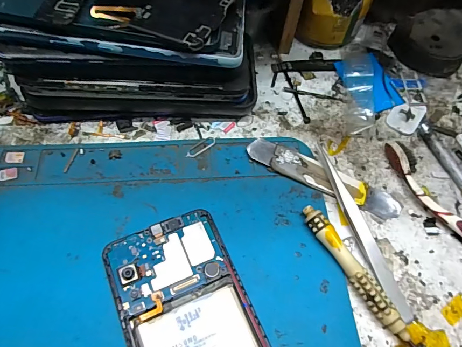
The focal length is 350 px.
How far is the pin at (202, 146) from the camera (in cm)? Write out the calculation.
Edge pixels: (186, 157), (214, 138)
True span ~ 2.6 cm
Apparent span = sqrt((214 - 186)**2 + (157 - 138)**2) = 34 px
Depth = focal length * true span / apparent span = 350 * 2.6 / 34 = 26.8 cm
